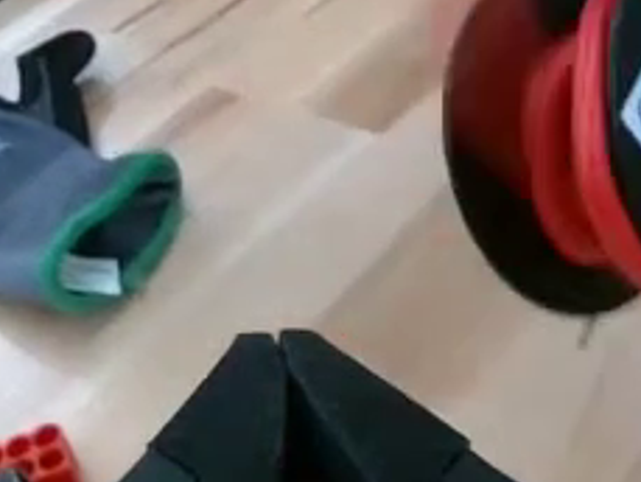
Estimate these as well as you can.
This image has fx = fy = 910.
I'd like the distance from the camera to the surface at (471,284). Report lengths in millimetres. Around 282 mm
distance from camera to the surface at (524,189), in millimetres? Around 163 mm
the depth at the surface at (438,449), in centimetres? Around 7.5 cm
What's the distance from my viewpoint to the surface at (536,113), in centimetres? Around 15.7 cm
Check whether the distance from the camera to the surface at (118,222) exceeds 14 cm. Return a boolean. True
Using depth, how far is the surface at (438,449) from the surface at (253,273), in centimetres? Around 22.6 cm
